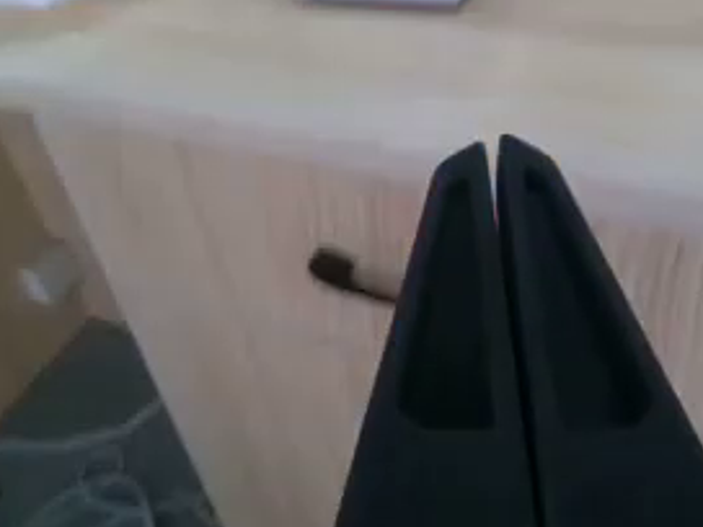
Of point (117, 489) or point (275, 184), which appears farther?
point (117, 489)

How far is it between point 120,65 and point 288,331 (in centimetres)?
18.8

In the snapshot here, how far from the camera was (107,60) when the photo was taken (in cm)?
45.5

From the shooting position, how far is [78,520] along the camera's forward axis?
141.6 cm

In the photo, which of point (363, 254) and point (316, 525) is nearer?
point (363, 254)

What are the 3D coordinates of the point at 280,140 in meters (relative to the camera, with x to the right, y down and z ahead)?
(-0.033, -0.058, 0.403)

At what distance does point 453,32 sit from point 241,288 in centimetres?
19.9

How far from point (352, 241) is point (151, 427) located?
114.5 cm

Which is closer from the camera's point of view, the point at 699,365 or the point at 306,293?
the point at 699,365

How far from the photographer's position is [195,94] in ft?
1.396

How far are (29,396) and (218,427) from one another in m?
1.031

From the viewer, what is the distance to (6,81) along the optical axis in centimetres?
45.5

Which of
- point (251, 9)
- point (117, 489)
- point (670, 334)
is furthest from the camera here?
point (117, 489)

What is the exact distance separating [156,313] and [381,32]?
25.8 centimetres

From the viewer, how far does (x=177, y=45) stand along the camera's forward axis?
0.456 metres

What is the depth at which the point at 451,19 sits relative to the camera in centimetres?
44.0

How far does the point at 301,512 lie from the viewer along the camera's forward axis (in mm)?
761

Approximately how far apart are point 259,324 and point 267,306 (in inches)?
0.99

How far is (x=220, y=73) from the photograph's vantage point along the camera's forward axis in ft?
1.420

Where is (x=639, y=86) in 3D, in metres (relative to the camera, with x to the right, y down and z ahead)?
(0.135, -0.082, 0.379)

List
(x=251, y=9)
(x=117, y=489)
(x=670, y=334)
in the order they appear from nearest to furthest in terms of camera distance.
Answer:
1. (x=670, y=334)
2. (x=251, y=9)
3. (x=117, y=489)

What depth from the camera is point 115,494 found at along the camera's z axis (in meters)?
1.428

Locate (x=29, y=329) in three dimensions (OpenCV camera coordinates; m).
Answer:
(-0.579, 0.118, 1.608)
